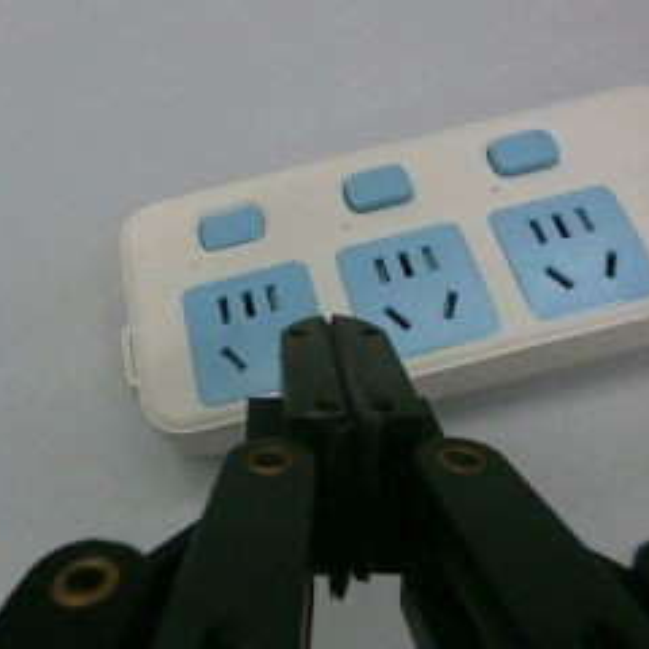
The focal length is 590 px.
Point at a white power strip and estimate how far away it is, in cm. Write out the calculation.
Pixel: (550, 236)
Opposite edges: (413, 141), (475, 388)
Size in the image = √((475 − 413)² + (388 − 141)²) = 255 px
Physical size ≈ 7.2 cm
Distance = focal length × physical size ÷ size in the image = 590 × 7.2 ÷ 255 = 16.7 cm
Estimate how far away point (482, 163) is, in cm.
16.4
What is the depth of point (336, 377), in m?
0.091
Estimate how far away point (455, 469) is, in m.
0.071
